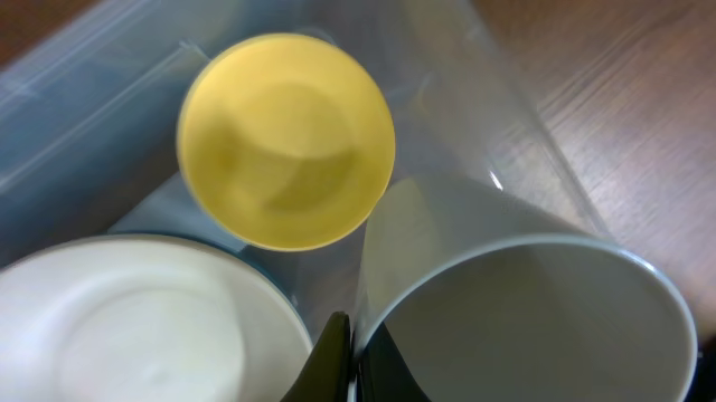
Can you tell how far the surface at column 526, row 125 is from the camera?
From the viewpoint of this photo, the surface at column 526, row 125 is 31.2 cm away.
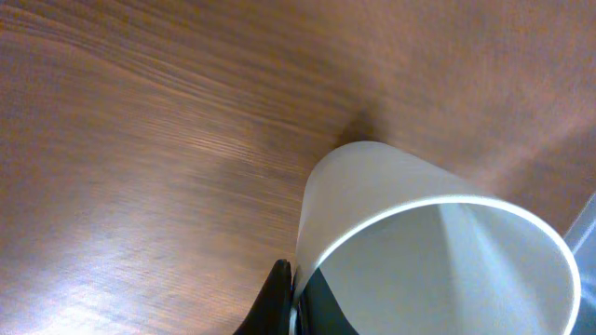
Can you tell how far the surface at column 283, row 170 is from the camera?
From the viewpoint of this photo, the surface at column 283, row 170 is 16.9 cm away.
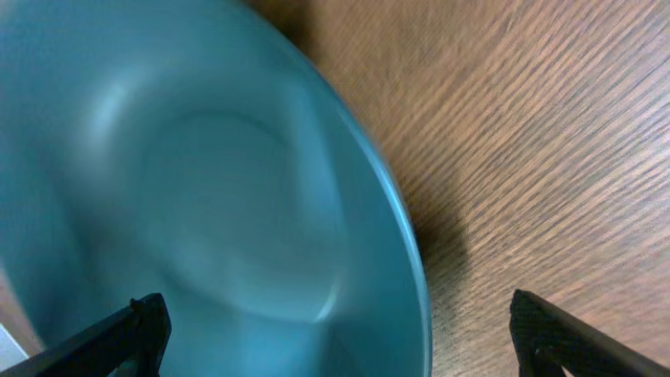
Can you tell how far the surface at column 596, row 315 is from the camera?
From the viewpoint of this photo, the surface at column 596, row 315 is 10.9 cm away.
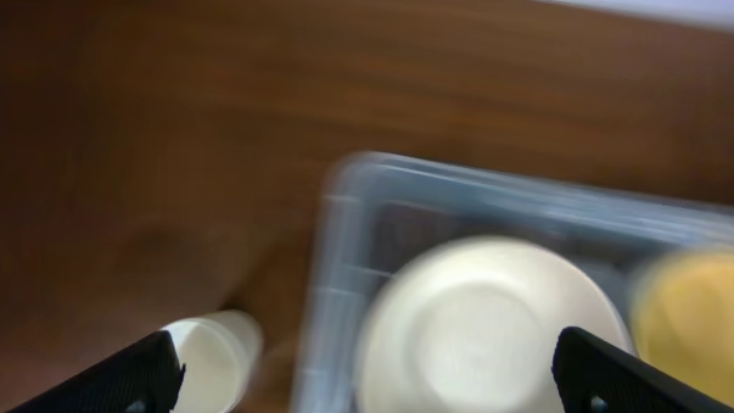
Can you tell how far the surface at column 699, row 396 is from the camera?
From the viewpoint of this photo, the surface at column 699, row 396 is 6.1 cm away.
